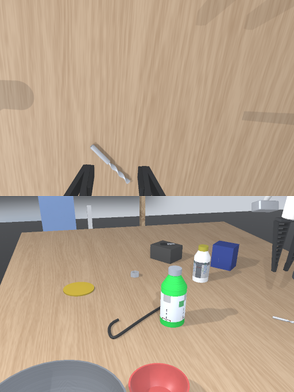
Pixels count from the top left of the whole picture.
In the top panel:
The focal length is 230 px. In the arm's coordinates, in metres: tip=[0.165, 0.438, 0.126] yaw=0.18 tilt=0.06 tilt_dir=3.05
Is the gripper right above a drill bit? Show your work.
Drill bit: pixel (108, 162)
Spot straight below the gripper: (123, 108)
Error right in the image ≈ -0.015 m
Error up in the image ≈ -0.068 m
Image right, in the arm's axes = (cos(yaw), sin(yaw)) = (cos(0.18), sin(0.18)) = (0.984, 0.179)
Image up, in the arm's axes = (-sin(yaw), cos(yaw)) = (-0.179, 0.984)
Move = error right × image right + error up × image up = -0.015 × (0.984, 0.179) + (-0.068) × (-0.179, 0.984) = (-0.003, -0.070) m
Target = tip + move = (0.165, 0.438) + (-0.003, -0.070) = (0.162, 0.368) m
Length of the move = √((-0.003)² + (-0.070)²) = 0.070 m
Lined up (within 0.02 m)? 0.070 ≥ 0.02, so no
